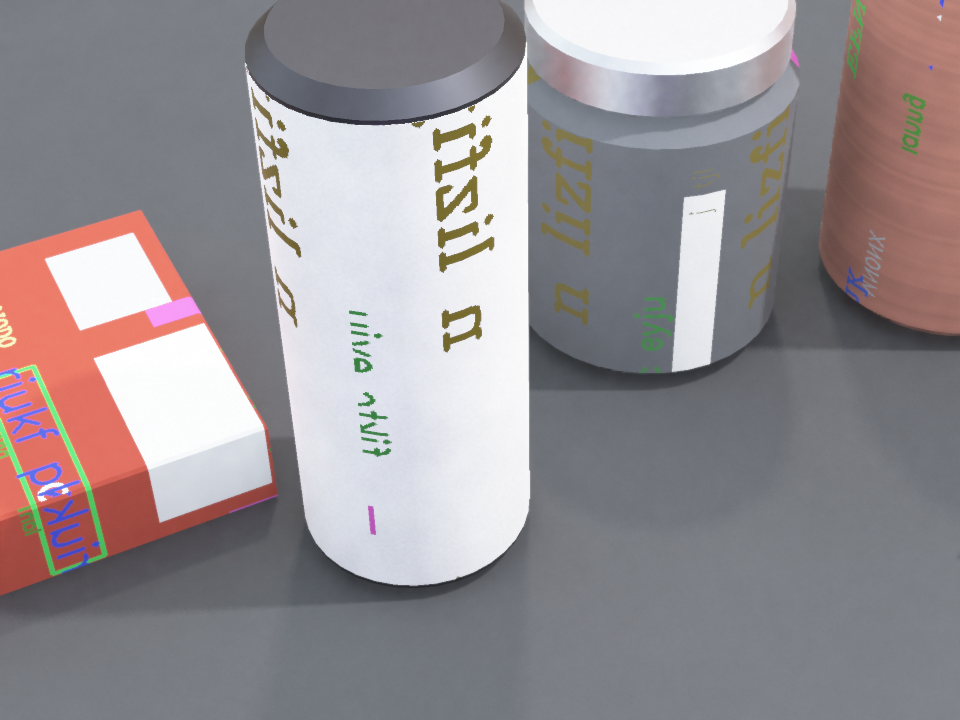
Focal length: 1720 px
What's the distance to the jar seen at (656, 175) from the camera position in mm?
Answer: 397 millimeters
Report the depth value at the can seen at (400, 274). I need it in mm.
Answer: 328 millimeters
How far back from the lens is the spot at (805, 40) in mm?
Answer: 565 millimeters
